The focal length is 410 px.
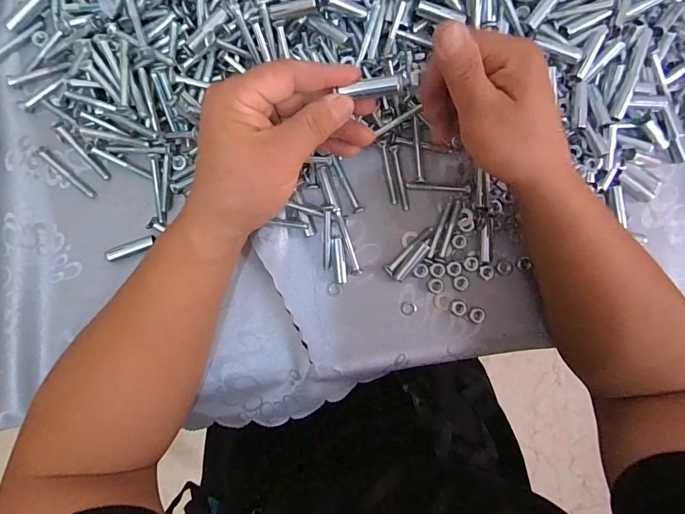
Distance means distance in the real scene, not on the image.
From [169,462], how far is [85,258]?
87.3 cm

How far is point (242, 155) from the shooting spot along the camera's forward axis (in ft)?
0.79

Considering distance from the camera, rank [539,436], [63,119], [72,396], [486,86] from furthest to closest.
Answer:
[539,436]
[63,119]
[72,396]
[486,86]

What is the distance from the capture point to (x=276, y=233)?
34.6 centimetres

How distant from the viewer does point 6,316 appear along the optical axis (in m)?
0.33

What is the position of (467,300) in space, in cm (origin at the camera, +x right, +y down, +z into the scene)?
(11.0, 3.8, 36.1)

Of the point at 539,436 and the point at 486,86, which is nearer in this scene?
the point at 486,86

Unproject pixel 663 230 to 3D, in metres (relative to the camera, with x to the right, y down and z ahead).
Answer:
(0.296, -0.025, 0.374)

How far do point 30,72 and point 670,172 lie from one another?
0.56m

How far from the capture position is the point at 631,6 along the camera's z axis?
0.34 meters

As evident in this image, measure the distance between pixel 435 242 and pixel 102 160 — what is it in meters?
0.29

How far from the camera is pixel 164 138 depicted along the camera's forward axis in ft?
1.09

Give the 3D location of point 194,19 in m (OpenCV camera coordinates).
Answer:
(-0.116, -0.186, 0.319)

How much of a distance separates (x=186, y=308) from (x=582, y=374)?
0.33 metres

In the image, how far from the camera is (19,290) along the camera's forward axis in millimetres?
333

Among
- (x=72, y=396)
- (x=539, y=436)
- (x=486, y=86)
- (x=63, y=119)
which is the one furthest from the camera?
(x=539, y=436)

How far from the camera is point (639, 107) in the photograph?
1.142ft

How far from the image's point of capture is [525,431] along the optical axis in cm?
120.0

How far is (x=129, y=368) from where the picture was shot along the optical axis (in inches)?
10.53

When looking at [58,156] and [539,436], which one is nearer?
[58,156]

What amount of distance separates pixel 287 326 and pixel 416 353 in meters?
0.11

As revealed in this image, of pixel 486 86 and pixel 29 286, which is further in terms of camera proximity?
pixel 29 286

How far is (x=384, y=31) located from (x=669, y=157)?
285 millimetres
